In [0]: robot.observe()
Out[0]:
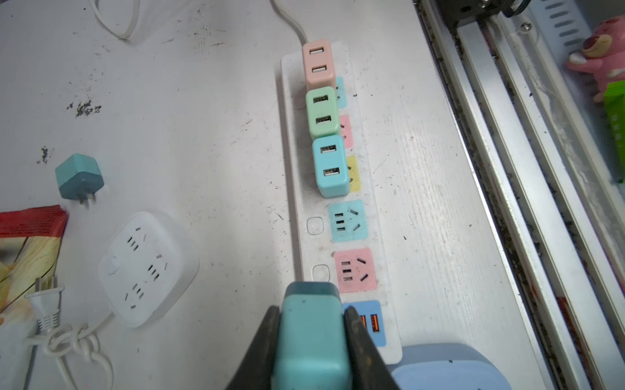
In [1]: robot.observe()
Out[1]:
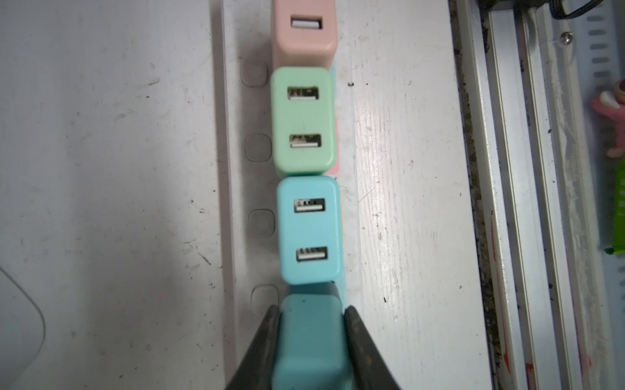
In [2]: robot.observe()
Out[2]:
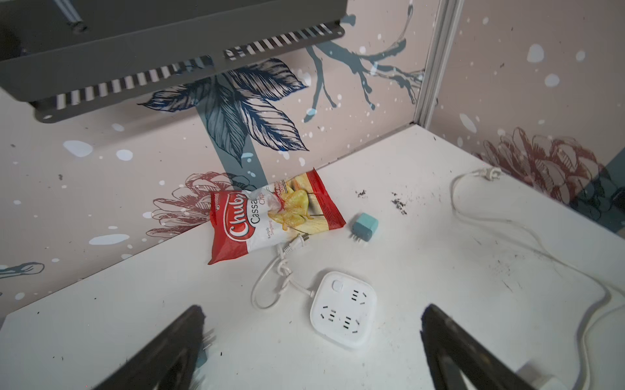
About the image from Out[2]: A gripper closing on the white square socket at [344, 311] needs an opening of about 9.9 cm.
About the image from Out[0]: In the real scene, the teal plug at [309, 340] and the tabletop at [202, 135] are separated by 28.3 cm, point to point.
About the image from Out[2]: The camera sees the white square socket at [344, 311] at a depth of 35.3 cm.
